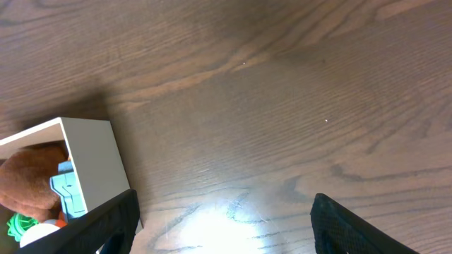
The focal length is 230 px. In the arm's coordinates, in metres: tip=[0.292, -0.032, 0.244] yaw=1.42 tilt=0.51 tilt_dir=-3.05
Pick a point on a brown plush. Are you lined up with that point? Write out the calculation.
Brown plush: at (29, 197)
Where the gripper would land: (247, 160)
Error right in the picture ≈ -0.288 m
Error up in the picture ≈ -0.048 m
Picture right, in the arm's axes = (cos(yaw), sin(yaw)) = (cos(1.42), sin(1.42)) = (0.150, 0.989)
Picture up, in the arm's axes = (-sin(yaw), cos(yaw)) = (-0.989, 0.150)
Move = error right × picture right + error up × picture up = -0.288 × (0.150, 0.989) + (-0.048) × (-0.989, 0.150) = (0.004, -0.292) m
Target = tip + move = (0.292, -0.032) + (0.004, -0.292) = (0.296, -0.324) m
Length of the move = √(0.004² + (-0.292)²) = 0.292 m
Lined up (within 0.02 m)? 0.292 ≥ 0.02, so no
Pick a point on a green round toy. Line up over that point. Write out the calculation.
Green round toy: at (21, 222)
Where the gripper would land: (247, 160)
Error right in the picture ≈ -0.332 m
Error up in the picture ≈ -0.093 m
Picture right, in the arm's axes = (cos(yaw), sin(yaw)) = (cos(1.42), sin(1.42)) = (0.150, 0.989)
Picture up, in the arm's axes = (-sin(yaw), cos(yaw)) = (-0.989, 0.150)
Move = error right × picture right + error up × picture up = -0.332 × (0.150, 0.989) + (-0.093) × (-0.989, 0.150) = (0.042, -0.342) m
Target = tip + move = (0.292, -0.032) + (0.042, -0.342) = (0.334, -0.374) m
Length of the move = √(0.042² + (-0.342)²) = 0.345 m
Lined up to begin with (within 0.02 m)? 0.345 ≥ 0.02, so no
